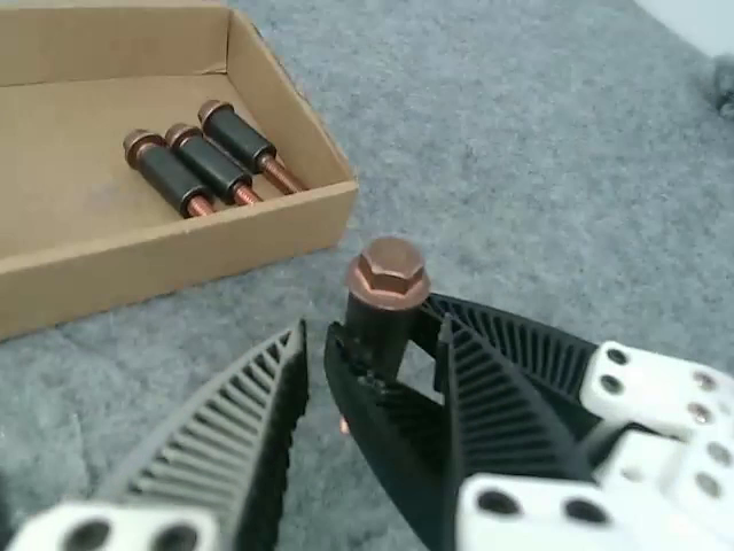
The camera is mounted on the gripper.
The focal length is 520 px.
In this photo, of the bolt at (389, 277) and the box at (173, 268), the more distant one is the box.
From the look of it, the surface at (549, 313) is 0.271 metres from the camera.
For the surface at (130, 153) versus the surface at (410, 208), closer to the camera is the surface at (130, 153).
The surface at (410, 208) and the surface at (549, 313) are 0.096 metres apart.
In this image, the depth of the surface at (461, 431) is roughly 0.095 metres.
In this image, the depth of the surface at (100, 76) is roughly 0.285 metres.
